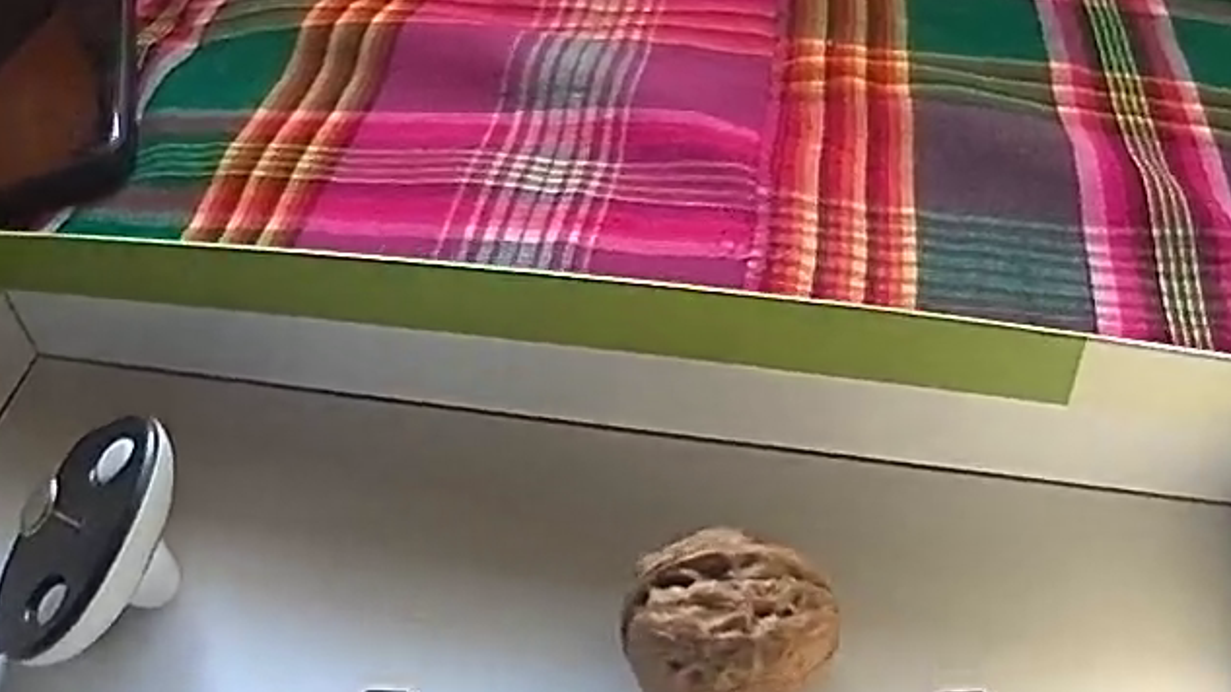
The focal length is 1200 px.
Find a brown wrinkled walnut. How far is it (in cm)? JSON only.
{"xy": [730, 622], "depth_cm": 15.5}
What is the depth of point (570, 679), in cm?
17.6
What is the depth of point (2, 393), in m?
0.216
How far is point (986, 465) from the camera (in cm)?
19.2
